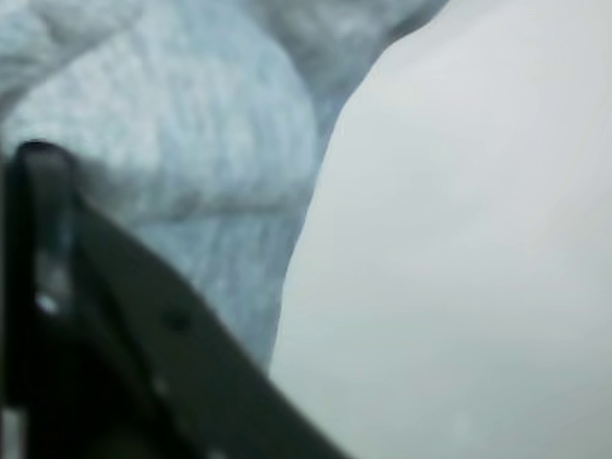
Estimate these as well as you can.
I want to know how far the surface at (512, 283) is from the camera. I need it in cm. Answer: ~22.3 cm
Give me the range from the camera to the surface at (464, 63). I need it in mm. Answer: ~194 mm
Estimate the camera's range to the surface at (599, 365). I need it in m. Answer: ~0.246 m
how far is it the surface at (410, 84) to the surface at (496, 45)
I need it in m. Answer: ~0.021 m
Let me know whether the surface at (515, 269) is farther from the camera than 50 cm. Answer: no
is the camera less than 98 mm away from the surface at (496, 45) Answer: no
